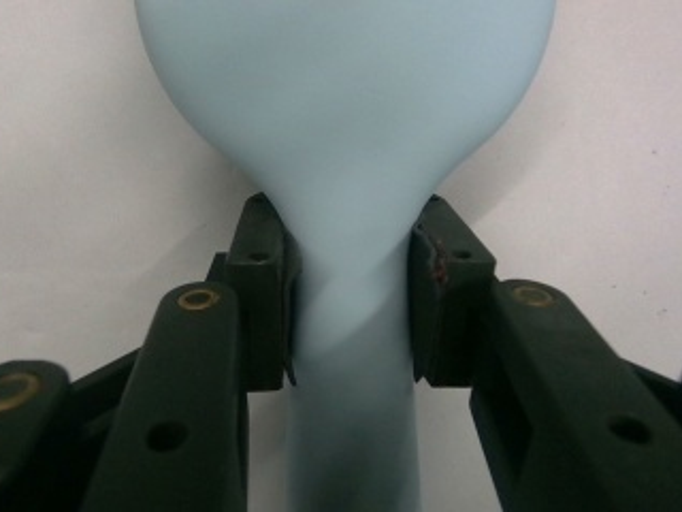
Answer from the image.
Q1. Answer this for the image: the hairbrush seen at (346, 109) closer to the camera than pixel (94, 178)? (yes/no)
A1. yes

Q2. Give the depth of pixel (476, 126) relative to the camera. Tell me briefly.
A2. Looks like 0.073 m.

Q3. Find the distance between pixel (182, 297) and the camera. Tell me briefly.
A3. Roughly 0.070 m from the viewpoint.

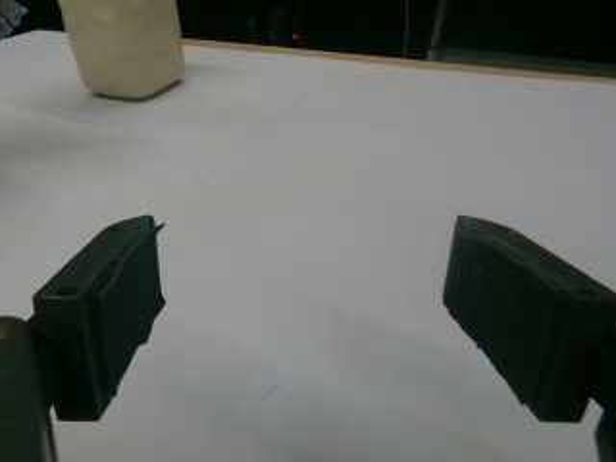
Q4. Answer this for the image: the cup seen at (124, 43) closer to the camera than pixel (416, 310)? (yes/no)
A4. no

Q5. Give the depth of pixel (339, 426) relative to the camera. Tell me briefly.
A5. Looks like 0.136 m.

Q6. Find the distance between pixel (62, 324) and the camera. Tell me briefly.
A6. Roughly 0.062 m from the viewpoint.

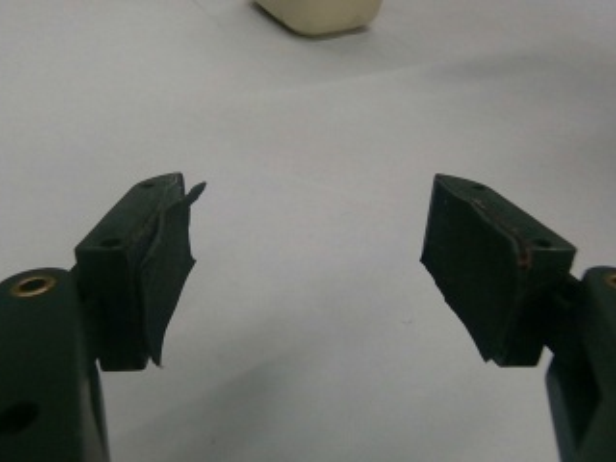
Q7. Answer this for the image: pixel (347, 176) closer to the camera than pixel (243, 355)? (yes/no)
A7. no

Q8. Give the depth of pixel (393, 187) relative to the camera. Tell me briefly.
A8. Looks like 0.203 m.

Q9. Find the distance between pixel (407, 326) and the camera. Tell me briefly.
A9. Roughly 0.153 m from the viewpoint.

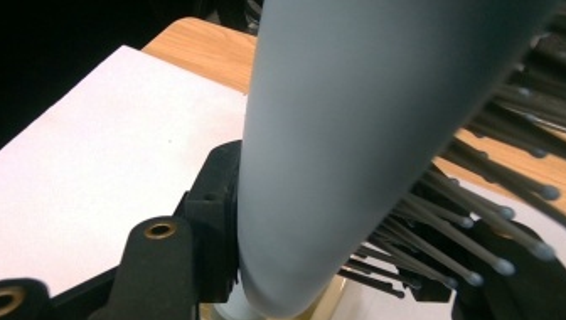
Q10. Answer this for the image: pixel (388, 309) closer to the camera than pixel (546, 258)? (yes/no)
A10. no

Q11. Give the depth of pixel (85, 147) relative to the camera. Tell me briefly.
A11. Looks like 0.368 m.

Q12. Find the distance between pixel (549, 268) and the camera. Tell me briefly.
A12. Roughly 0.063 m from the viewpoint.

